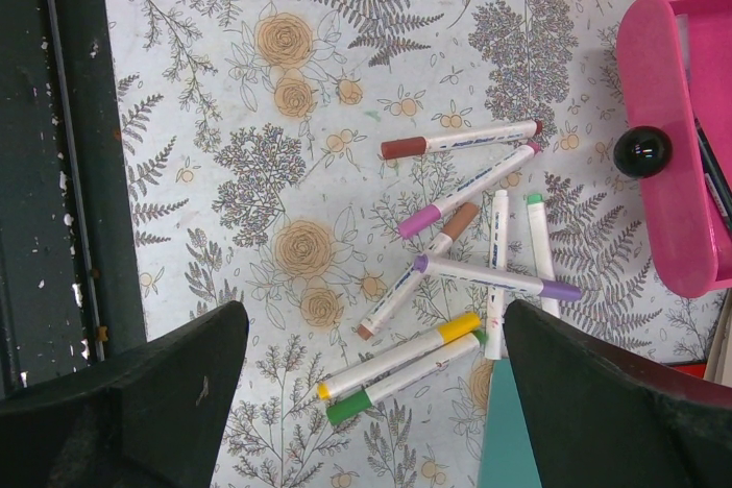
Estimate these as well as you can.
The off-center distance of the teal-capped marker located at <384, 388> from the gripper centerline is 0.2 inches to the right.
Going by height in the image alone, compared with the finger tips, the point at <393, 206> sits higher.
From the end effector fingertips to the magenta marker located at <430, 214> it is 7.0 inches.
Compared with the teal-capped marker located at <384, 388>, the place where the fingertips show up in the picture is higher.
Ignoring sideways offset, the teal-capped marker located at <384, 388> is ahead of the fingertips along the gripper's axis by 1.8 inches.
